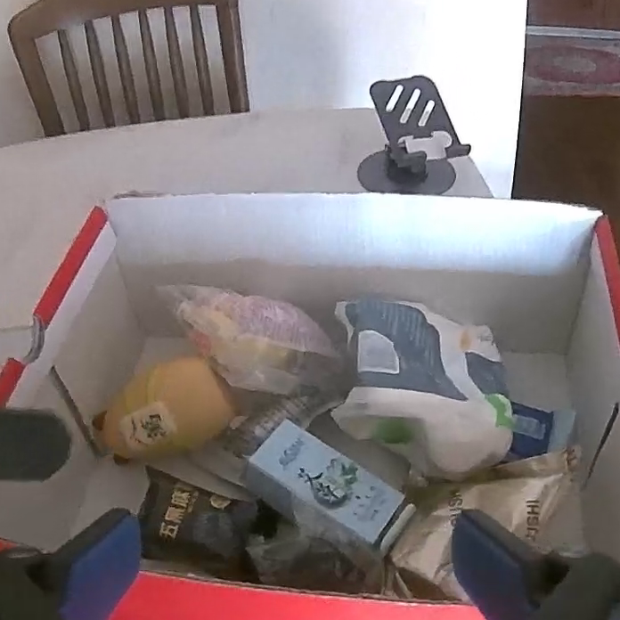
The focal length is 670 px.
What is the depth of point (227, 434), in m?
0.343
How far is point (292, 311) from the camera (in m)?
0.349
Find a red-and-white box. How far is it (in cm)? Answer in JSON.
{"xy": [350, 240], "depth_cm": 35.3}
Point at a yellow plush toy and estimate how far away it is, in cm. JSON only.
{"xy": [172, 413], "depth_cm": 32.5}
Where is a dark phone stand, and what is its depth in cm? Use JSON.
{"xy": [408, 150], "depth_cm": 47.9}
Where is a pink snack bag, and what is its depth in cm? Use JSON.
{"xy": [252, 324], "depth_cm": 33.2}
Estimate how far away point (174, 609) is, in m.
0.233
